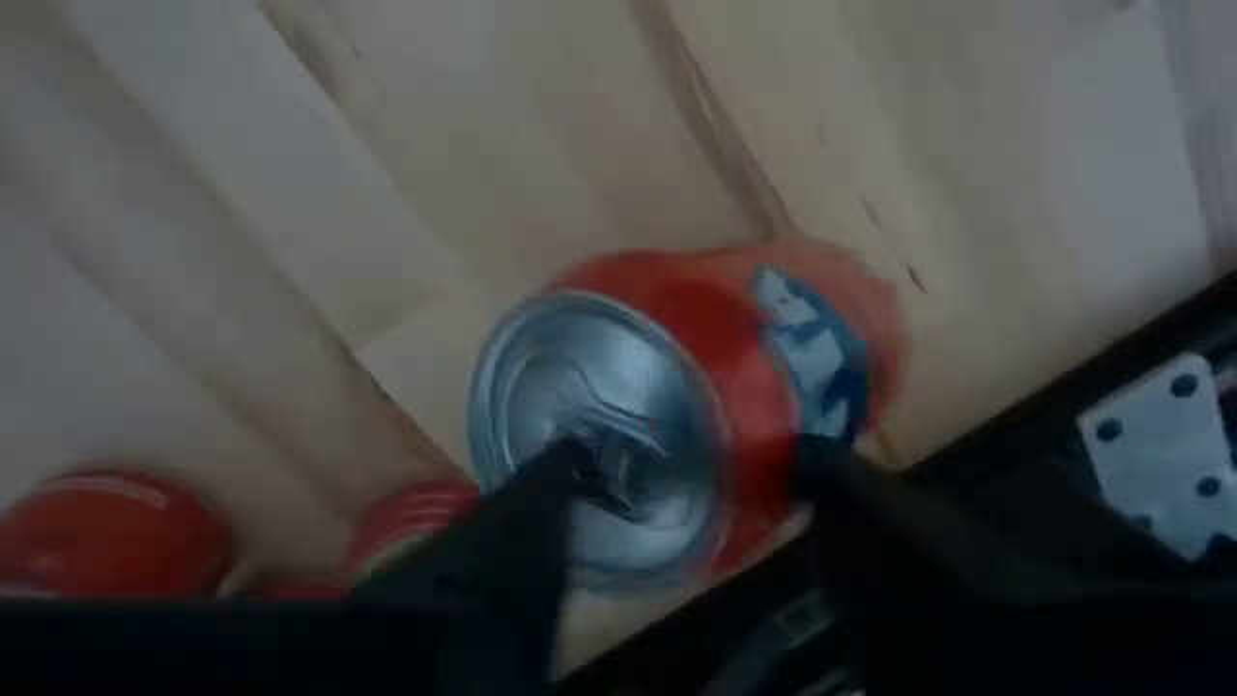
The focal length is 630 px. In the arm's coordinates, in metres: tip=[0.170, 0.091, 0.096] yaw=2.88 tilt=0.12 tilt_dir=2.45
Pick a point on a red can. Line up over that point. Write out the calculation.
Red can: pixel (414, 513)
Spot straight below the gripper: (686, 455)
Gap right in the image: about -0.072 m
Gap up in the image: about -0.071 m
Image right, in the arm's axes = (cos(yaw), sin(yaw)) = (cos(2.88), sin(2.88)) = (-0.966, 0.259)
Image up, in the arm's axes = (-sin(yaw), cos(yaw)) = (-0.259, -0.966)
Move = gap right * image right + gap up * image up = -0.072 * (-0.966, 0.259) + (-0.071) * (-0.259, -0.966) = (0.088, 0.050) m
Target = tip + move = (0.170, 0.091) + (0.088, 0.050) = (0.258, 0.141) m
Distance to move = sqrt(0.088^2 + 0.050^2) = 0.101 m
Lined up before moving (within 0.02 m)? 0.101 >= 0.02, so no
